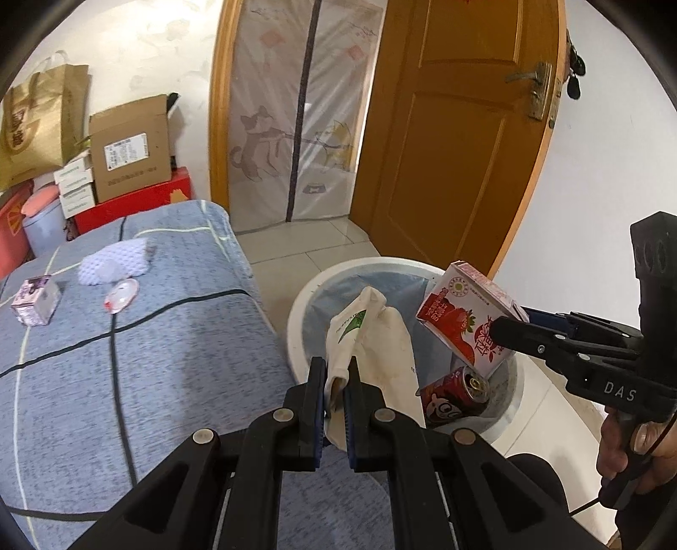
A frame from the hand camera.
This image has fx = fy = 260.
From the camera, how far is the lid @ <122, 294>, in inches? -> It's roughly 8.2 inches from the lens.
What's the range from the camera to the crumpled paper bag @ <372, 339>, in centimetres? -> Roughly 14.1 centimetres.
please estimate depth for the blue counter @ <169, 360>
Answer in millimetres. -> It's 171 millimetres away.
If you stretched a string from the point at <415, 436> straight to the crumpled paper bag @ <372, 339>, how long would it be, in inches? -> About 3.0 inches apart.
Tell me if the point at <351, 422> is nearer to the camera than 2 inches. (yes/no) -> no
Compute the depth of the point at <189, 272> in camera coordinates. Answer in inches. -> Roughly 9.8 inches.
